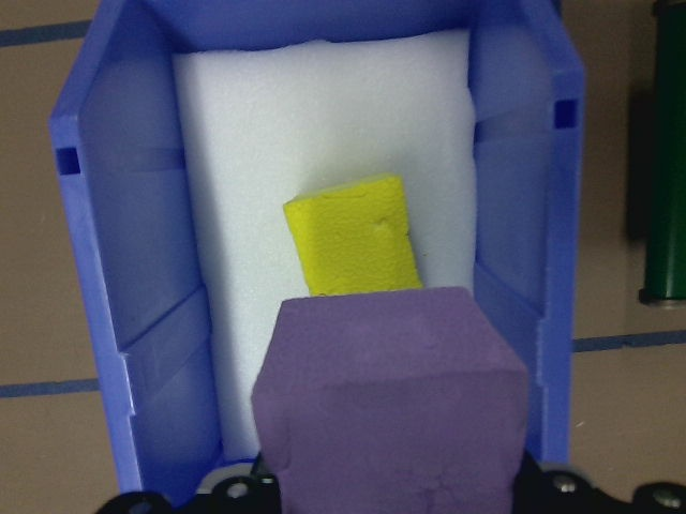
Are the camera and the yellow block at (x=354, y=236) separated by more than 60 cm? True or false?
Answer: False
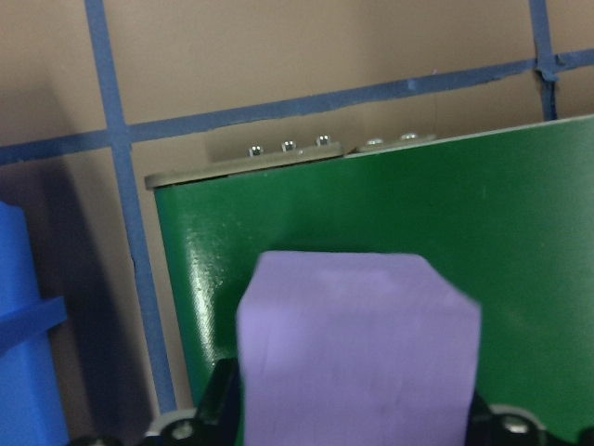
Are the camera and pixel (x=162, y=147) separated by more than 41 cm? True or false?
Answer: False
